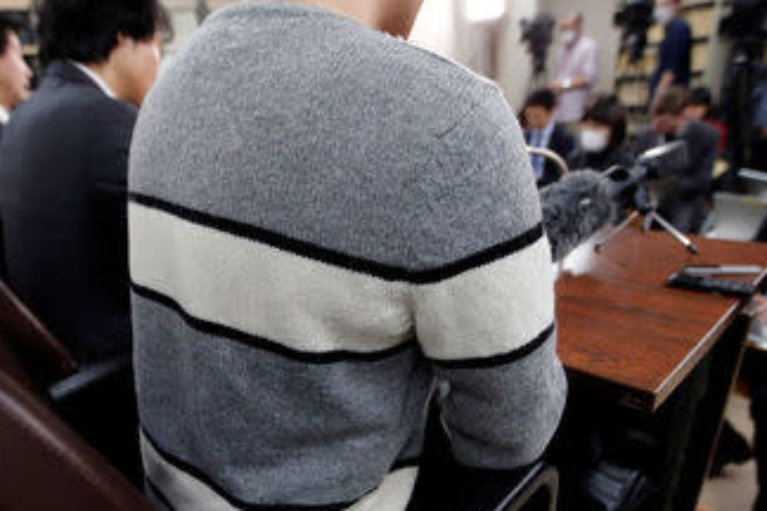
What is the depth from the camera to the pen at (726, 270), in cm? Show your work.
Edge pixels: (683, 270), (761, 270)
True size across the view ≈ 15.5 cm
Apparent size = 761 − 683 = 78 px
Focal length ≈ 510 px
Depth = focal length × true size / apparent size = 510 × 15.5 / 78 = 101.3 cm
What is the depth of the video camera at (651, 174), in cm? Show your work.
Edge pixels: (613, 195), (688, 157)
True size across the view ≈ 17.4 cm
Apparent size = √((688 − 613)² + (195 − 157)²) = 84 px
Depth = focal length × true size / apparent size = 510 × 17.4 / 84 = 105.6 cm
